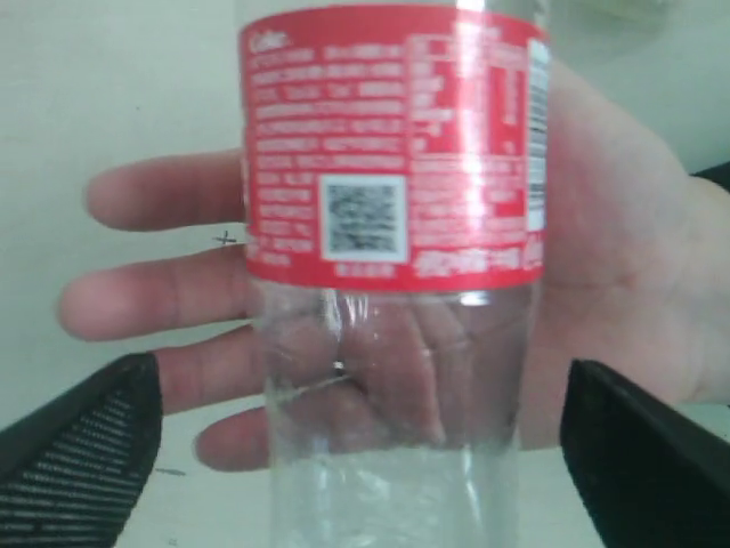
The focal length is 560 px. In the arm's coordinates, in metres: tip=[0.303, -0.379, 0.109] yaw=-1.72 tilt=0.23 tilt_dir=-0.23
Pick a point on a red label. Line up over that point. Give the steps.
Red label: pixel (388, 148)
Going straight down, the gripper lands at: (370, 398)
Offset right in the picture ≈ 0.001 m
Offset up in the picture ≈ 0.051 m
Picture right, in the arm's axes = (cos(yaw), sin(yaw)) = (cos(-1.72), sin(-1.72)) = (-0.149, -0.989)
Picture up, in the arm's axes = (-sin(yaw), cos(yaw)) = (0.989, -0.149)
Move = offset right * picture right + offset up * picture up = 0.001 * (-0.149, -0.989) + 0.051 * (0.989, -0.149) = (0.050, -0.009) m
Goal = tip + move = (0.303, -0.379) + (0.050, -0.009) = (0.353, -0.388) m
Length of the move = sqrt(0.050^2 + (-0.009)^2) = 0.051 m
Lined up before the move (within 0.02 m)? 0.051 >= 0.02, so no
